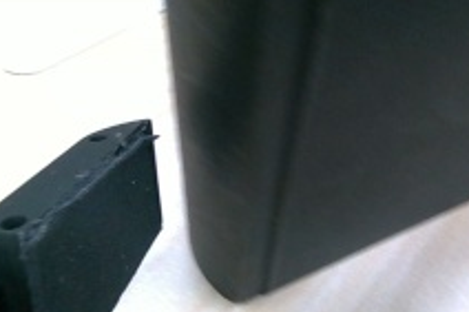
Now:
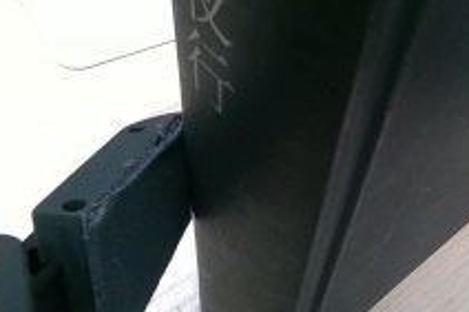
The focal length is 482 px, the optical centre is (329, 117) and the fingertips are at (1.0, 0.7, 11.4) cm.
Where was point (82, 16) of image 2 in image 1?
[16, 10]
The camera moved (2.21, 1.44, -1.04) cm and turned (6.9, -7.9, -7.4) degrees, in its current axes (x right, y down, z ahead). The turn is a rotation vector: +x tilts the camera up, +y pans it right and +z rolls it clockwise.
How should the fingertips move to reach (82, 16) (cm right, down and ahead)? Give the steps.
In image 1: (16, 10)
Lens distortion: small
Corrected for the turn = (16, 10) rotated by (-6.9, 7.9, 7.4) degrees = (120, 43)
Parallax in x = 120 - 82 = 38 px
Pixels from centre = 120 - 329 = -209 px
Depth = (focal length * move right - pixels from centre * move ahead) / parallax = (482 * 2.21 - (-209) * (-1.04)) / 38 = (1065.22 - 217.36) / 38 = 847.86 / 38 = 22.3 cm
Right of the camera = (x - centre x) * depth / focal length = (82 - 329) * 22.3 / 482 = -11.4 cm
Down from the camera = (y - centre y) * depth / focal length = (16 - 117) * 22.3 / 482 = -4.7 cm
Offset = (right, down, depth) - fingertips = (-11.4, -4.7, 22.3) - (1.0, 0.7, 11.4) = (-12.4, -5.4, 10.9) cm
Between the fingers? no
